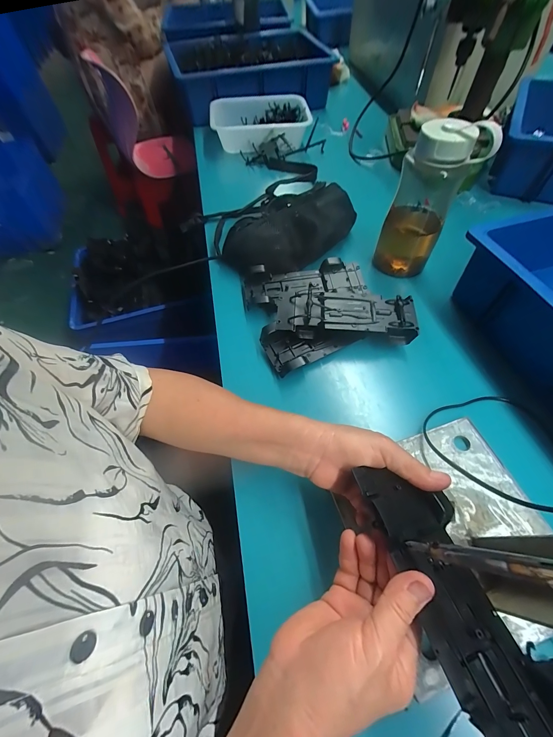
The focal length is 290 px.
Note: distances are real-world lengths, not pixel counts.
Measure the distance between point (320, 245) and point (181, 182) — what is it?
3.357 ft

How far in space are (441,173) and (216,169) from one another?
618 mm

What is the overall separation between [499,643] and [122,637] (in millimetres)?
252

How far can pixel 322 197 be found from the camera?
55.9cm

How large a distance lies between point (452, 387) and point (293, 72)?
917mm

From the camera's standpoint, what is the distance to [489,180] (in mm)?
654

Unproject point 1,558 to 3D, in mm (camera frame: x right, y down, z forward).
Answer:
(-135, 94, 144)

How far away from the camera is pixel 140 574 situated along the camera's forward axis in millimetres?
196

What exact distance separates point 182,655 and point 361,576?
0.15 meters

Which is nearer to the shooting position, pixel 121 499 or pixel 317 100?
pixel 121 499

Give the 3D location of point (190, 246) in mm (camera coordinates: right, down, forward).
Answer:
(-286, -405, 972)

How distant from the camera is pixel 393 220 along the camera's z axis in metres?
0.49

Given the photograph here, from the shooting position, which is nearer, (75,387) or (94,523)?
(94,523)

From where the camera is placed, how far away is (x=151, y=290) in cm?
105.1

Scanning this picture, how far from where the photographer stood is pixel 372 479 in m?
0.26

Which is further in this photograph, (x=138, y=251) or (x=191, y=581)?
(x=138, y=251)

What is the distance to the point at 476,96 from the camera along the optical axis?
0.55 meters

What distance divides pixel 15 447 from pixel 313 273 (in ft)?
1.45

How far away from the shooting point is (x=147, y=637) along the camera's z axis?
0.19 meters

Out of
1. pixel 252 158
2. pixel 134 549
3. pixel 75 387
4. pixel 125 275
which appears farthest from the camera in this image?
pixel 125 275

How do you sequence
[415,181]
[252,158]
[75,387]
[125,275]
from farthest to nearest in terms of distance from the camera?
[125,275] > [252,158] > [415,181] > [75,387]

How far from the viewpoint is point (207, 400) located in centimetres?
31.6

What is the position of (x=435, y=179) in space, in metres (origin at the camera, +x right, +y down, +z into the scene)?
(0.223, -0.264, 0.408)
